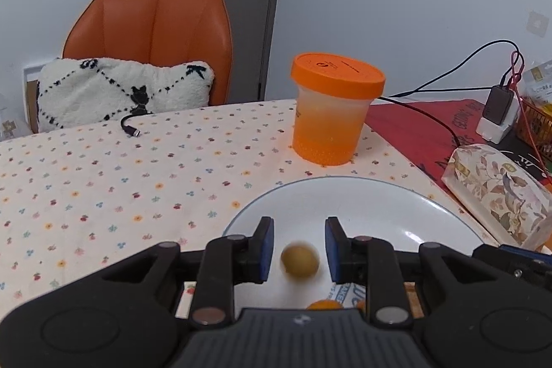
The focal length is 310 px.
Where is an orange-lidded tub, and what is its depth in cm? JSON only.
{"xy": [337, 86], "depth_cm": 29.9}
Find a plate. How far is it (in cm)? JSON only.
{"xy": [382, 210], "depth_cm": 26.1}
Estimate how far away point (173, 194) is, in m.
0.272
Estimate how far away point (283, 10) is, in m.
1.555
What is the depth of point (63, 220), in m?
0.214
